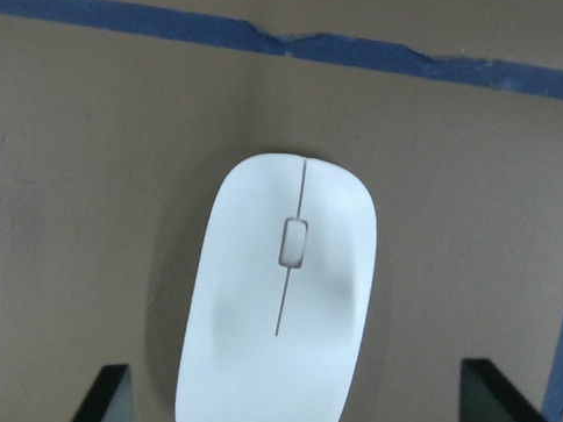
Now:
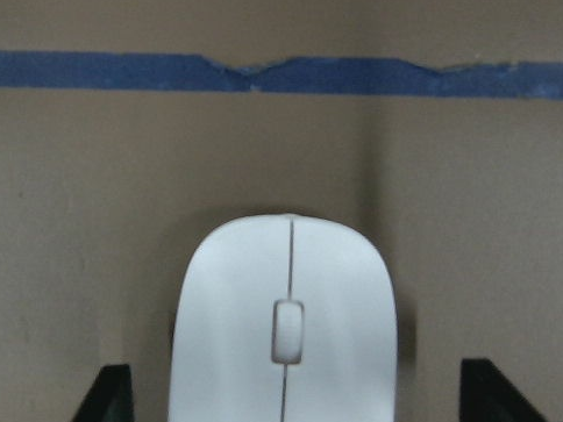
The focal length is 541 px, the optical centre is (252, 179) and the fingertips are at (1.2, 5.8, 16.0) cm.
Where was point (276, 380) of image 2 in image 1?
[280, 278]
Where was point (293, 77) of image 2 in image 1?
[319, 48]
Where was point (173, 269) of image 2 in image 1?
[205, 189]
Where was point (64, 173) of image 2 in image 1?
[126, 102]
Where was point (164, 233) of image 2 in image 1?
[201, 159]
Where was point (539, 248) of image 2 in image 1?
[491, 207]
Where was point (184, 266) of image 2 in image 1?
[216, 186]
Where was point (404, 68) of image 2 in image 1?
[405, 52]
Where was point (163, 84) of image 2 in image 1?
[216, 41]
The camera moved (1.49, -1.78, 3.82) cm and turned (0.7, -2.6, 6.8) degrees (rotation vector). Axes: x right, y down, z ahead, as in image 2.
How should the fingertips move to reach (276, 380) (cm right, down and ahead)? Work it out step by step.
In image 1: (280, 278)
Lens distortion: small
Without the rotation = (280, 278) rotated by (-0.7, 2.6, -6.8) degrees = (317, 280)
Shift in y = 280 - 380 = -100 px
Pixels from centre = 280 - 179 = 101 px
Depth = (focal length * move down - pixels from centre * move ahead) / shift = (541 * (-1.78) - 101 * 3.82) / (-100) = (-962.98 - 385.82) / (-100) = -1348.8 / (-100) = 13.5 cm
Right of the camera = (x - centre x) * depth / focal length = (276 - 252) * 13.5 / 541 = 0.6 cm
Down from the camera = (y - centre y) * depth / focal length = (380 - 179) * 13.5 / 541 = 5.0 cm
Offset = (right, down, depth) - fingertips = (0.6, 5.0, 13.5) - (1.2, 5.8, 16.0) = (-0.6, -0.8, -2.5) cm
Between the fingers? maybe
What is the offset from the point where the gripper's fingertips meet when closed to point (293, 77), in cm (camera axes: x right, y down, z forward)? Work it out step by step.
In image 1: (319, 48)
Lens distortion: small
Without the rotation = (319, 48) rotated by (-0.7, 2.6, -6.8) degrees = (328, 46)
Shift in x = 328 - 293 = 35 px
Pixels from centre = 328 - 252 = 76 px
Depth = (focal length * move right - pixels from centre * move ahead) / shift = (541 * 1.49 - 76 * 3.82) / 35 = (806.09 - 290.32) / 35 = 515.77 / 35 = 14.7 cm
Right of the camera = (x - centre x) * depth / focal length = (293 - 252) * 14.7 / 541 = 1.1 cm
Down from the camera = (y - centre y) * depth / focal length = (77 - 179) * 14.7 / 541 = -2.8 cm
Offset = (right, down, depth) - fingertips = (1.1, -2.8, 14.7) - (1.2, 5.8, 16.0) = (-0.1, -8.6, -1.3) cm
Between the fingers? no
